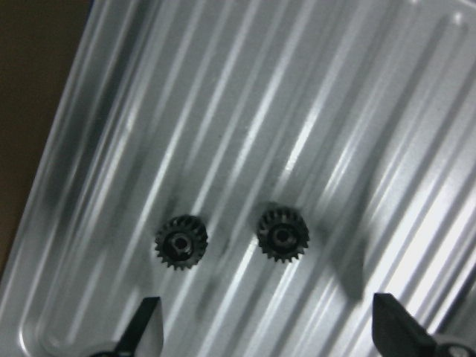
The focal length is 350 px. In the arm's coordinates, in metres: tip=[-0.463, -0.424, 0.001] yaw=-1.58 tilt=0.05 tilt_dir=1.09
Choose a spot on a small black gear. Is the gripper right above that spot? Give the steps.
Small black gear: at (181, 241)
Spot straight below the gripper: (264, 303)
Error right in the picture ≈ -0.035 m
Error up in the picture ≈ 0.033 m
Picture right, in the arm's axes = (cos(yaw), sin(yaw)) = (cos(-1.58), sin(-1.58)) = (-0.009, -1.000)
Picture up, in the arm's axes = (-sin(yaw), cos(yaw)) = (1.000, -0.009)
Move = error right × picture right + error up × picture up = -0.035 × (-0.009, -1.000) + 0.033 × (1.000, -0.009) = (0.033, 0.035) m
Goal = tip + move = (-0.463, -0.424) + (0.033, 0.035) = (-0.430, -0.389) m
Length of the move = √(0.033² + 0.035²) = 0.048 m
Lined up (within 0.02 m)? 0.048 ≥ 0.02, so no
